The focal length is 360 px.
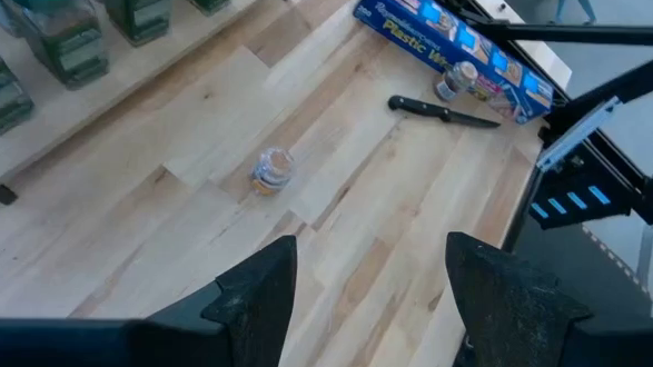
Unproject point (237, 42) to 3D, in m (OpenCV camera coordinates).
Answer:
(-0.110, -0.175, 0.451)

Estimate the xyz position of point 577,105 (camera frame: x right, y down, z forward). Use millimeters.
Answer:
(431, -134, 602)

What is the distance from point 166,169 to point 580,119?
2.130ft

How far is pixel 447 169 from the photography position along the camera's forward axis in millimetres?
523

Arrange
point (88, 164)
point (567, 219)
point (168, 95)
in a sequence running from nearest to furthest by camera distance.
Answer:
point (88, 164) < point (168, 95) < point (567, 219)

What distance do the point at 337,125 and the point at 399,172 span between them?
0.349 feet

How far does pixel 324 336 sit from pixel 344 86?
31.9 centimetres

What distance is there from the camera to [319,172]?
1.449ft

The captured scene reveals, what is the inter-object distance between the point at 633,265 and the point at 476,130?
79.82 inches

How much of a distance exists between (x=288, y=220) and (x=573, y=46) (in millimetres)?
2764

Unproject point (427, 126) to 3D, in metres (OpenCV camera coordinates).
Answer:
(0.150, -0.085, 0.532)

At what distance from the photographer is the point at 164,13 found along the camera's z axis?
342 mm

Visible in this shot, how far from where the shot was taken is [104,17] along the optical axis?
1.152 feet

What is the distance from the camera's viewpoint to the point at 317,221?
0.42 metres

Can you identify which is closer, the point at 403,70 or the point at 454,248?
the point at 454,248

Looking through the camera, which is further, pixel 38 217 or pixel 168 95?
pixel 168 95

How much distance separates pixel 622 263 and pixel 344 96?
207.1 cm

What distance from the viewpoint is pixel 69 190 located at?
33.6 centimetres

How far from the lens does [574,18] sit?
2.40 metres

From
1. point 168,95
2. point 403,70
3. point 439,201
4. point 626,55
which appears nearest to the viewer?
point 168,95

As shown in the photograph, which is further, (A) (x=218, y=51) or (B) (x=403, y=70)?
(B) (x=403, y=70)

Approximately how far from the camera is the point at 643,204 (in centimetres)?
65.8

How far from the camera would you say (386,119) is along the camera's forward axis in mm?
506
